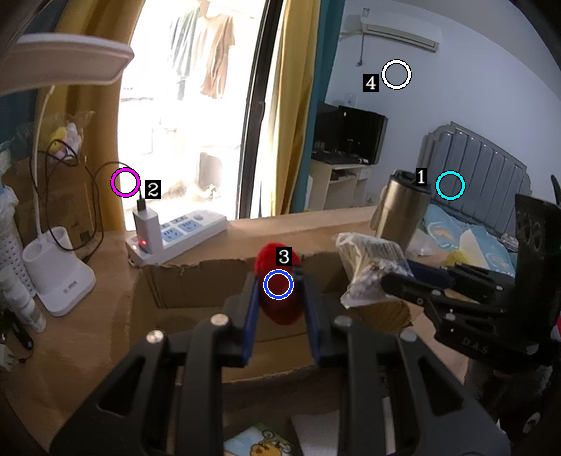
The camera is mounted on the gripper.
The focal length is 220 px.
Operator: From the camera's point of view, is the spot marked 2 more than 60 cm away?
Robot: yes
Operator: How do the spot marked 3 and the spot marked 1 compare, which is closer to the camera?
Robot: That would be the spot marked 3.
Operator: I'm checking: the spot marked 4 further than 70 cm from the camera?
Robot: yes
